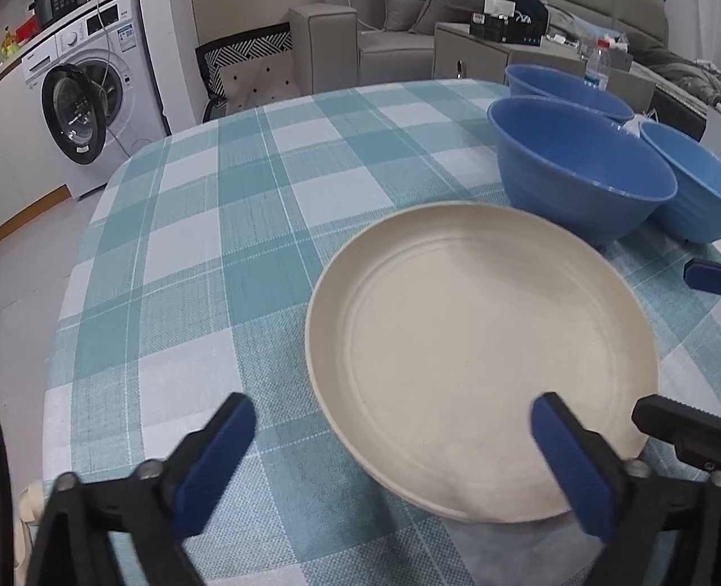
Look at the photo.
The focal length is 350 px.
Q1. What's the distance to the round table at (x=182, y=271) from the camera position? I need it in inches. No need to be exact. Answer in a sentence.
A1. The round table at (x=182, y=271) lies at roughly 10 in from the camera.

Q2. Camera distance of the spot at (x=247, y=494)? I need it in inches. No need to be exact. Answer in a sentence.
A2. Measured from the camera, the spot at (x=247, y=494) is 6 in away.

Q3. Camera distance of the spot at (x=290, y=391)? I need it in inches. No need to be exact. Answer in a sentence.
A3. Measured from the camera, the spot at (x=290, y=391) is 8 in away.

